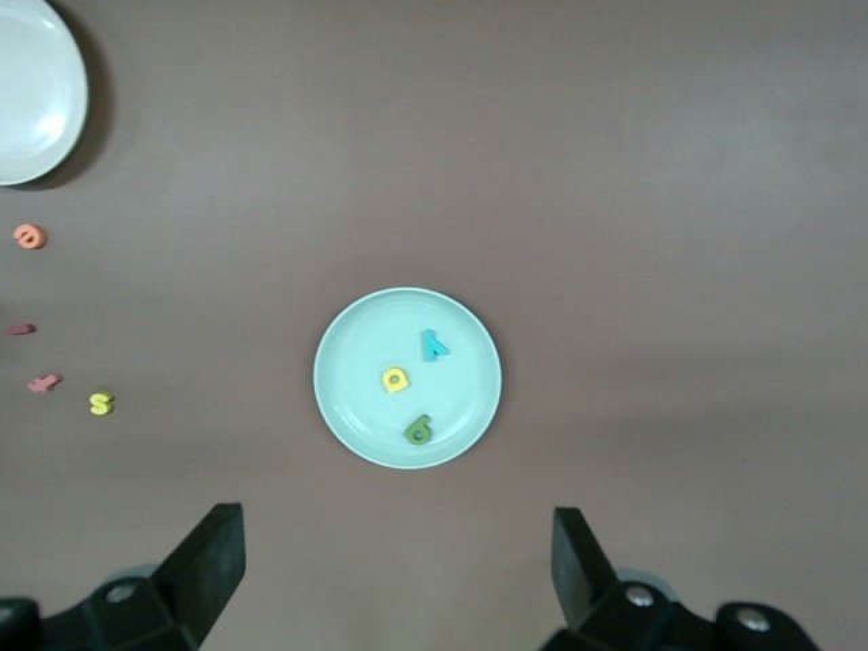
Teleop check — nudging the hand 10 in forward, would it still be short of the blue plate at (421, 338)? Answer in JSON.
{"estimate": true}
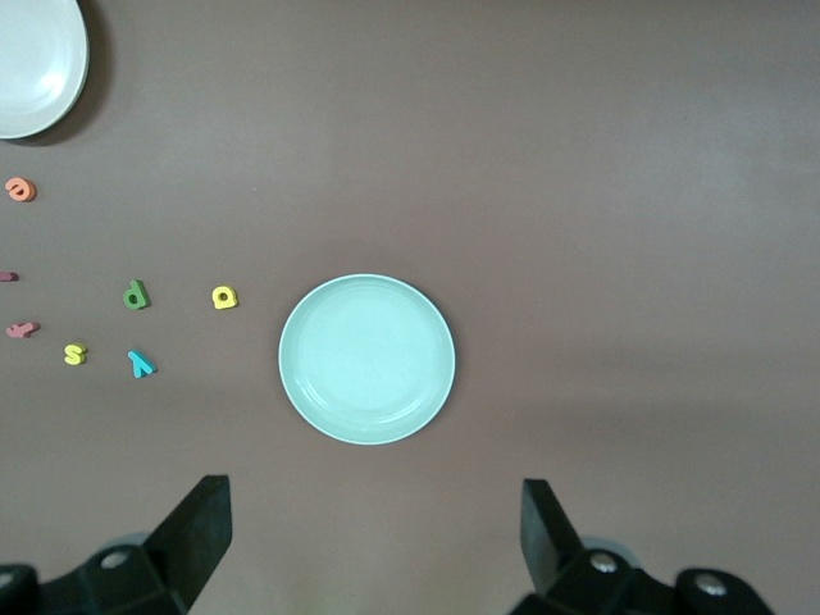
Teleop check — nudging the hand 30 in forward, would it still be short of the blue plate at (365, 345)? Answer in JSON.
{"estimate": false}
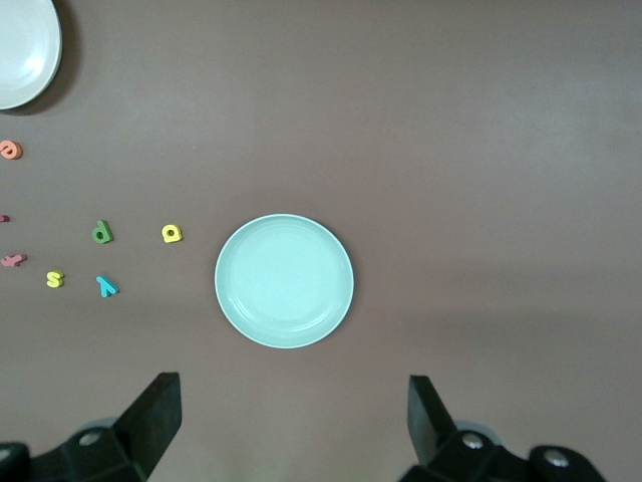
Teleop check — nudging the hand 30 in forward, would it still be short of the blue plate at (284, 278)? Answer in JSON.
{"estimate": false}
